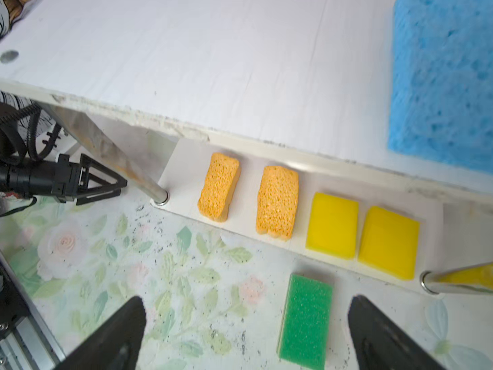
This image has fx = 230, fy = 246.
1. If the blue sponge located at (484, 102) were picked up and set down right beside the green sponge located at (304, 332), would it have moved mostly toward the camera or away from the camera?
away from the camera
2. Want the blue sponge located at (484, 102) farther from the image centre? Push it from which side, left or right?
left
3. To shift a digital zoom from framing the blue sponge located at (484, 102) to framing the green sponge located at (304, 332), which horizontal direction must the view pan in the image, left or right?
left
